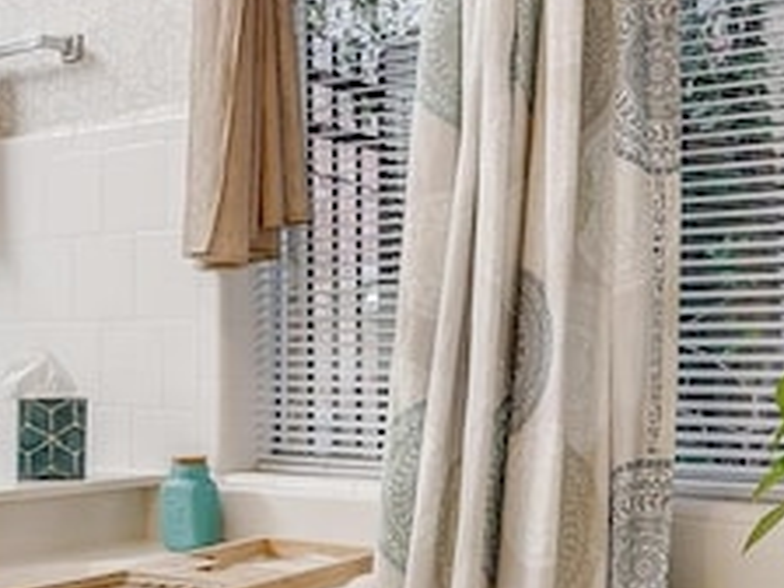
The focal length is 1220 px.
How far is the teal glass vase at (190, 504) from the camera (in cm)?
207.6
